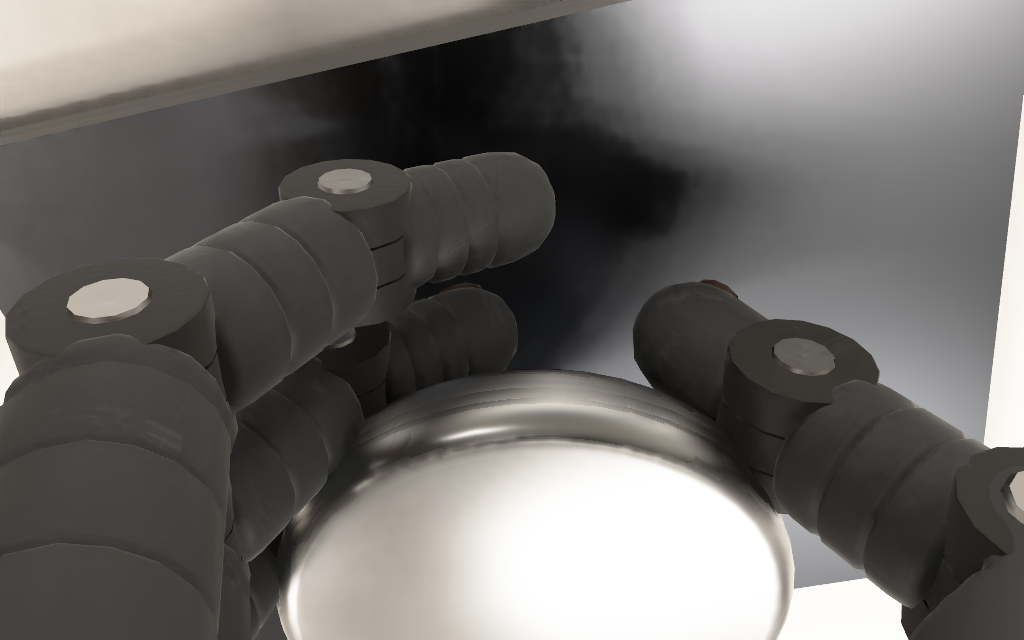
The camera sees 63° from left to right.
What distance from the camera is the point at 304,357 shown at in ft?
0.301

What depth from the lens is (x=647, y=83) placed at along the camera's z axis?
131 millimetres

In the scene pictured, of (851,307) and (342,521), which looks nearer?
(342,521)

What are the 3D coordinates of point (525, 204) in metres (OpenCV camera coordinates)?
(0.002, -0.015, 0.109)

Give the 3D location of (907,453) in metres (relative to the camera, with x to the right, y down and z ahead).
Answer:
(0.045, 0.015, 0.095)

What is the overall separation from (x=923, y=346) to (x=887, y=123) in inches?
1.87

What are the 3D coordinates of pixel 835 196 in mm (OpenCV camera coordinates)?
(55, -21, 142)

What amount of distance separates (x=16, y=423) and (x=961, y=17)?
0.441ft

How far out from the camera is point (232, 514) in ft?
0.303

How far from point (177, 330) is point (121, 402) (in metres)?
0.011

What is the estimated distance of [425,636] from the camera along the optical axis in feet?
0.399

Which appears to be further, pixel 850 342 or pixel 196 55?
pixel 196 55

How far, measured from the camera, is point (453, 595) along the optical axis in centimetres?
11.7

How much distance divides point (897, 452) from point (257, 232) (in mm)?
76

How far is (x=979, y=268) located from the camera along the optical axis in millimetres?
150

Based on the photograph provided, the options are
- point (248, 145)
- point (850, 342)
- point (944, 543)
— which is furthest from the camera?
point (248, 145)

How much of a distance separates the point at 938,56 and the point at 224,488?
122 mm

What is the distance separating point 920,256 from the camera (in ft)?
0.487

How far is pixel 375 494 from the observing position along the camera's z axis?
106mm

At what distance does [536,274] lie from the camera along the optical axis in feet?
0.491

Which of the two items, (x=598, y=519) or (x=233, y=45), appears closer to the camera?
(x=598, y=519)

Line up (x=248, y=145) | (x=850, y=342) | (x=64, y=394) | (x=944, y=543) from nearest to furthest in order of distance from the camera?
(x=64, y=394)
(x=944, y=543)
(x=850, y=342)
(x=248, y=145)

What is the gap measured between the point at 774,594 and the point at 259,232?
3.34 inches
